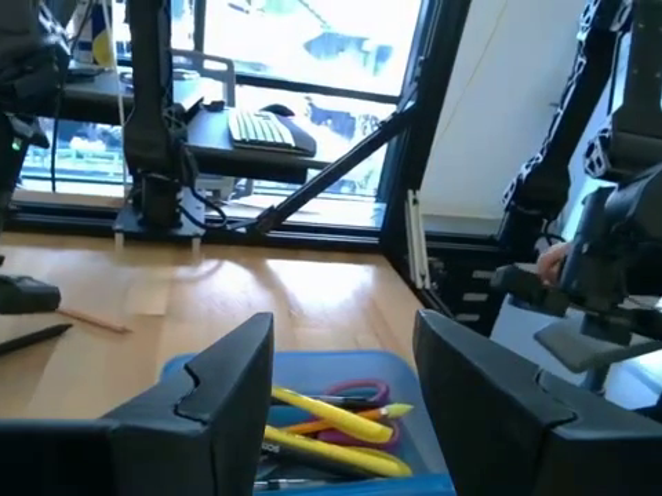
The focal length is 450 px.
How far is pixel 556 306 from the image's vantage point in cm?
46.4

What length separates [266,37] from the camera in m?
2.91

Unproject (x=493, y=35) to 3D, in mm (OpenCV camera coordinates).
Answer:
(971, -1287, 2794)

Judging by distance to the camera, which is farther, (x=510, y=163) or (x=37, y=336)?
(x=510, y=163)

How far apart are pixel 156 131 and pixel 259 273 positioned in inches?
9.07

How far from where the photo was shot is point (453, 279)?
2.574ft

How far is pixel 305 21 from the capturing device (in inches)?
114.97

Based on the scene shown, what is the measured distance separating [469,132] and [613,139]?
2.73 m

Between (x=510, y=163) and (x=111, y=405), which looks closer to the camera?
(x=111, y=405)

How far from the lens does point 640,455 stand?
0.04m

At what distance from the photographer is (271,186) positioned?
1002mm

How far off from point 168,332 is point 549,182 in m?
0.60

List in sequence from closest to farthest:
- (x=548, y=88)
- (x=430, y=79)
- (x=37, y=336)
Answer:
(x=37, y=336) → (x=430, y=79) → (x=548, y=88)

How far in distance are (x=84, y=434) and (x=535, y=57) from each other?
335.6 centimetres

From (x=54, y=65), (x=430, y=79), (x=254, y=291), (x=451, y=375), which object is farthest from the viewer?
(x=430, y=79)

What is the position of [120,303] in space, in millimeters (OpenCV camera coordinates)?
(-235, 62, 478)

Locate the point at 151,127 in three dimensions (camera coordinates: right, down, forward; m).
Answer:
(-0.232, -0.156, 0.558)

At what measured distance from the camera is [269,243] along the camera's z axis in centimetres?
68.6

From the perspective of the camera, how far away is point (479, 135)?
3046 millimetres

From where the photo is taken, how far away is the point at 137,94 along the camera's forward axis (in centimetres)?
54.0

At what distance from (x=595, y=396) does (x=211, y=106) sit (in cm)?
131.1

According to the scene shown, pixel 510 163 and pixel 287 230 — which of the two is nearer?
pixel 287 230

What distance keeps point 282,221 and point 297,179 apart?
0.33 meters
